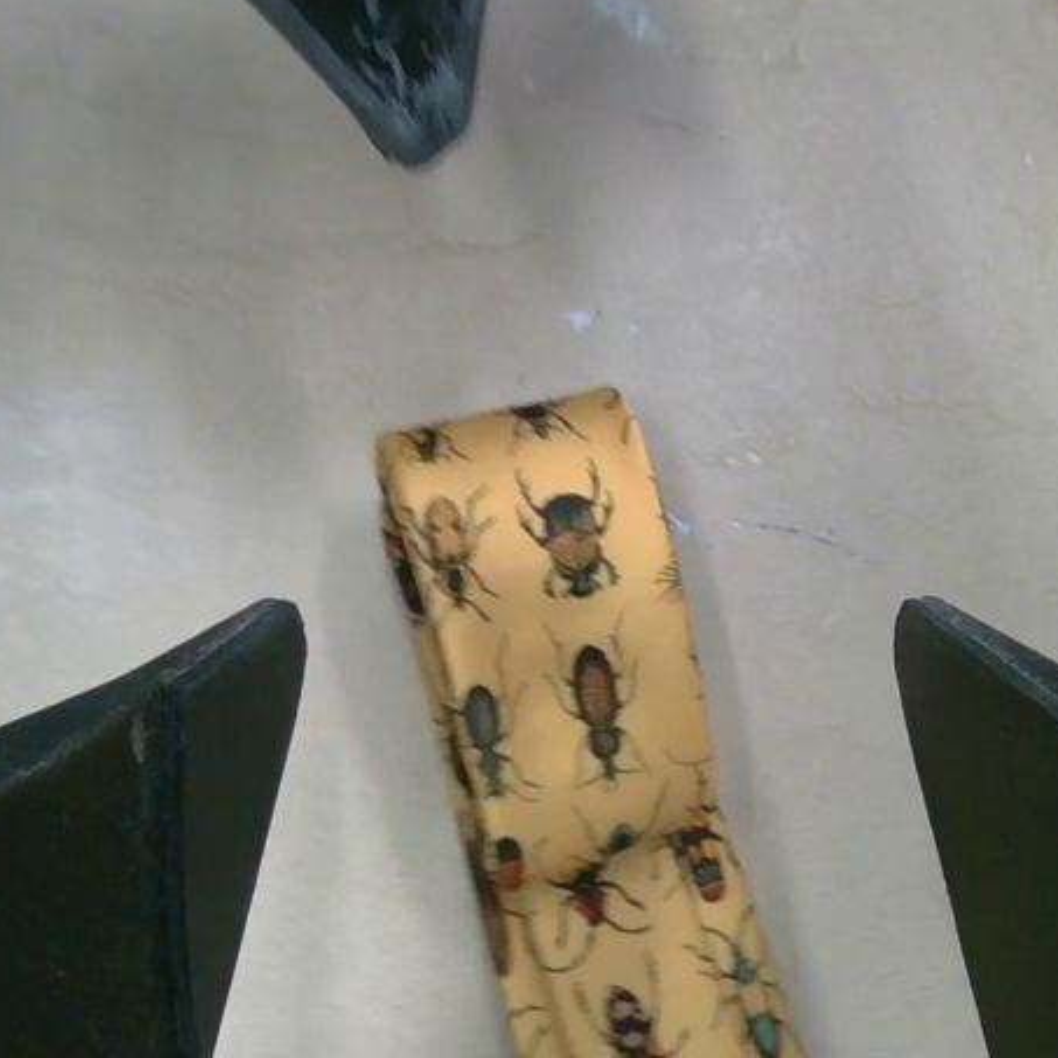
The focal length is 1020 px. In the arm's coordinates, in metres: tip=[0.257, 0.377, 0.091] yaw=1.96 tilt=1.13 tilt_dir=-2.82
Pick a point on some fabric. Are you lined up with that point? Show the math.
Fabric: at (524, 510)
Going straight down, the gripper lands at: (572, 643)
Offset right in the picture ≈ -0.010 m
Offset up in the picture ≈ 0.023 m
Picture right, in the arm's axes = (cos(yaw), sin(yaw)) = (cos(1.96), sin(1.96)) = (-0.379, 0.925)
Picture up, in the arm's axes = (-sin(yaw), cos(yaw)) = (-0.925, -0.379)
Move = offset right · picture right + offset up · picture up = -0.010 · (-0.379, 0.925) + 0.023 · (-0.925, -0.379) = (-0.017, -0.018) m
Goal = tip + move = (0.257, 0.377) + (-0.017, -0.018) = (0.240, 0.359) m
Distance to move = √((-0.017)² + (-0.018)²) = 0.025 m
Lined up (within 0.02 m)? 0.025 ≥ 0.02, so no
